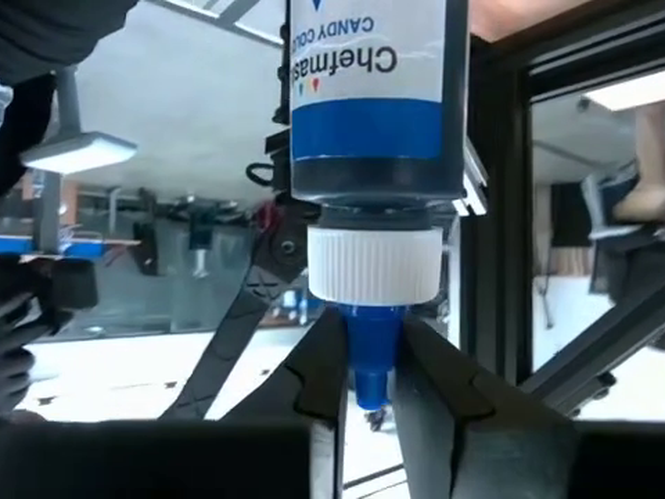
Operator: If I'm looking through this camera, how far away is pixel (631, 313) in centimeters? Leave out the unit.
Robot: 22.9
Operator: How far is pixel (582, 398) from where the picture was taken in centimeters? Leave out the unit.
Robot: 24.5
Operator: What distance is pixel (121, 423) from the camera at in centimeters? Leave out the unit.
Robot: 3.5
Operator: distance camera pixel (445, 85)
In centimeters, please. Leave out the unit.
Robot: 8.3
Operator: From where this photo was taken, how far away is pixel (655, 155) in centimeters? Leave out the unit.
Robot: 215.9
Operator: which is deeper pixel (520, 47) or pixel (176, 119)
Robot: pixel (176, 119)
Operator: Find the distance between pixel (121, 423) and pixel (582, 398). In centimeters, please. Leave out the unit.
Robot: 26.9
